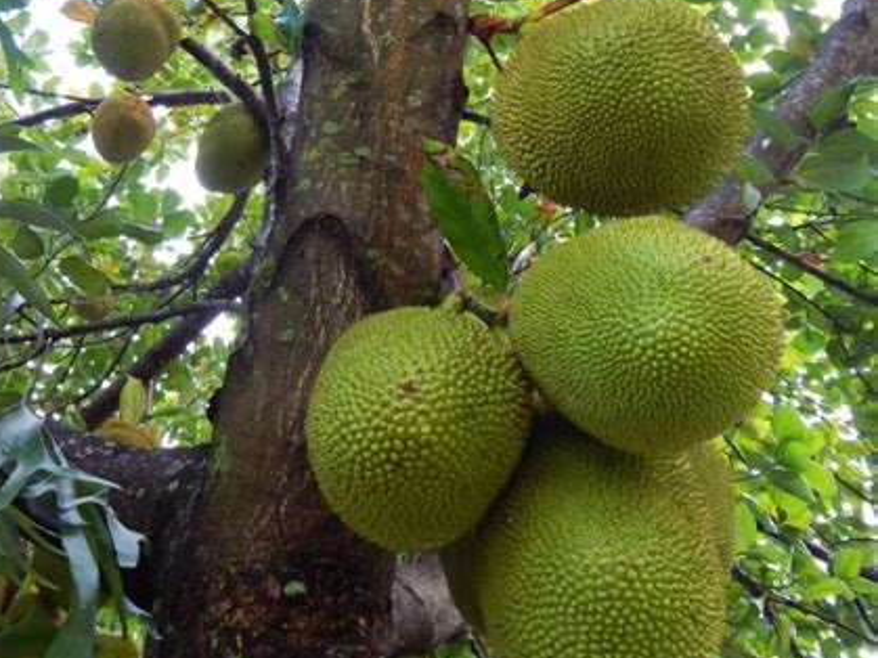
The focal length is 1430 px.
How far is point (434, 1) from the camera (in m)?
1.615
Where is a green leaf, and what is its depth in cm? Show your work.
Location: (466, 214)
Edges: (430, 143), (501, 290)
Apparent span = √((501 − 430)² + (290 − 143)²) = 163 px
Real span ≈ 15.8 cm
Distance = focal length × real span ÷ apparent span = 1430 × 15.8 ÷ 163 = 138.6 cm
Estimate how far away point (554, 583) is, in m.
1.238
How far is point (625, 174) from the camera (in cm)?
139.2
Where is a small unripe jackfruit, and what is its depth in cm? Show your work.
Location: (648, 334)
Edges: (512, 306), (776, 359)
Apparent span = √((776 − 512)² + (359 − 306)²) = 269 px
Real span ≈ 24.1 cm
Distance = focal length × real span ÷ apparent span = 1430 × 24.1 ÷ 269 = 128.1 cm
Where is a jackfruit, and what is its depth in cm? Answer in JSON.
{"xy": [602, 579], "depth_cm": 122.1}
